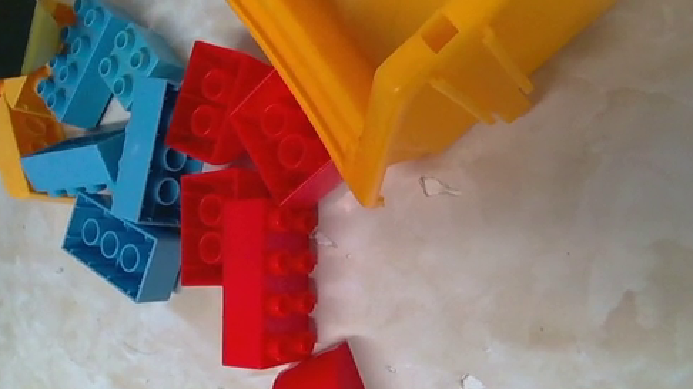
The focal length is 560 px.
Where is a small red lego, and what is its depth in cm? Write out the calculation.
Pixel: (270, 252)
Edge pixels: (270, 200), (270, 365)
Span in the image = 365 - 200 = 165 px
Real span ~ 6.2 cm
Depth = focal length * real span / span in the image = 560 * 6.2 / 165 = 21.0 cm
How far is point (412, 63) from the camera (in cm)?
12.9
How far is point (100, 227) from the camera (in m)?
0.272
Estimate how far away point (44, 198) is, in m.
0.302
